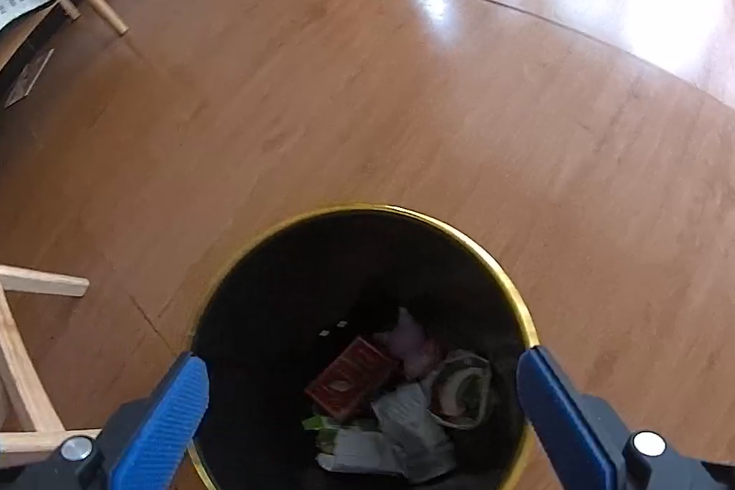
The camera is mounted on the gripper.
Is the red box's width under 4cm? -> No
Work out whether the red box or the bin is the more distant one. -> The red box
